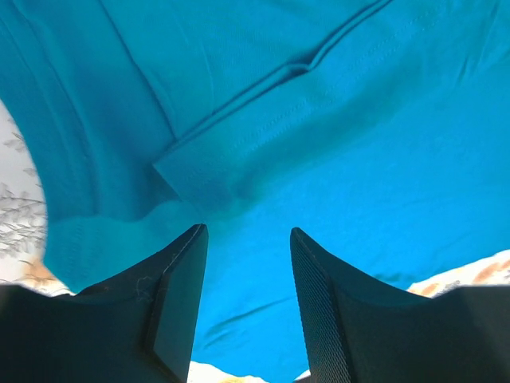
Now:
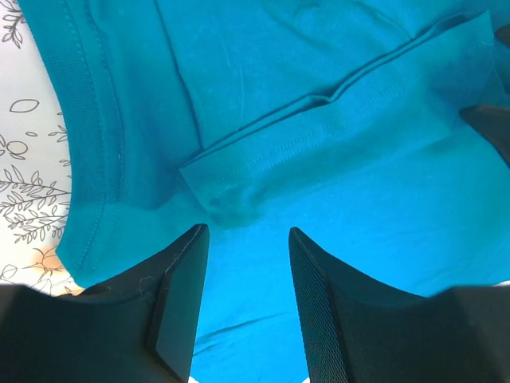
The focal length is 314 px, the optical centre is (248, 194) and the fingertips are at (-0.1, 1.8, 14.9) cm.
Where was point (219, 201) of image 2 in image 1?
[203, 192]
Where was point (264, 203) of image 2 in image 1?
[254, 188]
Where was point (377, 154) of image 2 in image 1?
[373, 119]
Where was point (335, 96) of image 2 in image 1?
[315, 62]
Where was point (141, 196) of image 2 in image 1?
[118, 197]
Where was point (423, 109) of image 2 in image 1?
[421, 63]
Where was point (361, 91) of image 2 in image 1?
[345, 52]
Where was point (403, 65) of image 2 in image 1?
[392, 16]
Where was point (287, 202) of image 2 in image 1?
[278, 185]
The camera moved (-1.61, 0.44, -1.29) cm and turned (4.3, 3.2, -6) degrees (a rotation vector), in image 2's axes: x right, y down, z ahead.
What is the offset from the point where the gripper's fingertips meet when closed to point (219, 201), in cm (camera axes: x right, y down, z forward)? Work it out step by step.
Same point in image 1: (203, 192)
Lens distortion: small
Corrected for the turn = (203, 192) rotated by (-4.3, -3.2, 6) degrees = (184, 210)
Parallax in x = 184 - 219 = -35 px
Pixels from centre = 184 - 248 = -64 px
Depth = (focal length * move right - pixels from centre * move ahead) / parallax = (314 * (-1.61) - (-64) * (-1.29)) / (-35) = (-505.54 - 82.56) / (-35) = -588.1 / (-35) = 16.8 cm
Right of the camera = (x - centre x) * depth / focal length = (219 - 248) * 16.8 / 314 = -1.6 cm
Down from the camera = (y - centre y) * depth / focal length = (201 - 194) * 16.8 / 314 = 0.4 cm
Offset = (right, down, depth) - fingertips = (-1.6, 0.4, 16.8) - (-0.1, 1.8, 14.9) = (-1.5, -1.4, 1.9) cm
Would closing now pinch that exact spot? no
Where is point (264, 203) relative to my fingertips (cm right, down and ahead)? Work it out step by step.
Same point in image 1: (254, 188)
Lens distortion: small
Corrected for the turn = (254, 188) rotated by (-4.3, -3.2, 6) degrees = (236, 211)
Parallax in x = 236 - 264 = -28 px
Pixels from centre = 236 - 248 = -12 px
Depth = (focal length * move right - pixels from centre * move ahead) / parallax = (314 * (-1.61) - (-12) * (-1.29)) / (-28) = (-505.54 - 15.48) / (-28) = -521.02 / (-28) = 18.6 cm
Right of the camera = (x - centre x) * depth / focal length = (264 - 248) * 18.6 / 314 = 0.9 cm
Down from the camera = (y - centre y) * depth / focal length = (203 - 194) * 18.6 / 314 = 0.5 cm
Offset = (right, down, depth) - fingertips = (0.9, 0.5, 18.6) - (-0.1, 1.8, 14.9) = (1.0, -1.3, 3.7) cm
Would closing now pinch that exact spot? no
